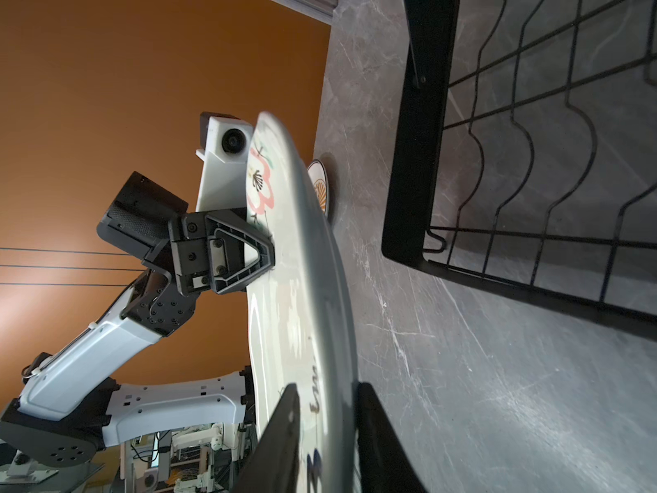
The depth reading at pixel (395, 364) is 351 millimeters.
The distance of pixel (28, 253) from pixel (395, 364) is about 778 millimeters.
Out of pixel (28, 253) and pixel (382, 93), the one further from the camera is pixel (28, 253).
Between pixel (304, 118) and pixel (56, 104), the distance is 520 millimeters.
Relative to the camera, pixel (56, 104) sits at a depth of 555 millimeters.
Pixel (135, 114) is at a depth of 603 millimeters.
